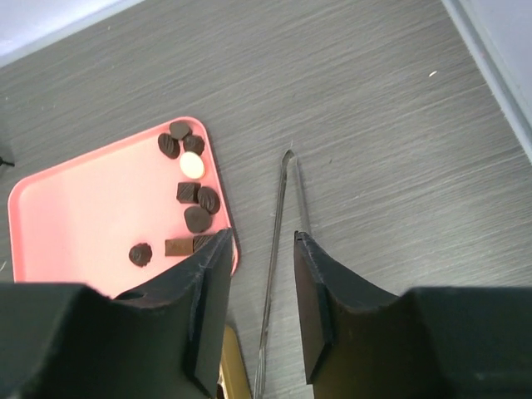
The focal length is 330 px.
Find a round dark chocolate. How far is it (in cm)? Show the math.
Pixel: (208, 197)
Endpoints: (198, 189), (219, 209)
Size in pixels = sqrt((219 - 198)^2 + (209 - 189)^2) = 29 px
Physical size: about 3.5 cm
Distance = focal length * physical size / size in pixels = 330 * 3.5 / 29 = 39.8 cm
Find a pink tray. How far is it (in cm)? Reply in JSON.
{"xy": [81, 211], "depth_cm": 43.9}
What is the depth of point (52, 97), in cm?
49.3
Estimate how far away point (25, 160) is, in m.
0.479
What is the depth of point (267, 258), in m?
0.378
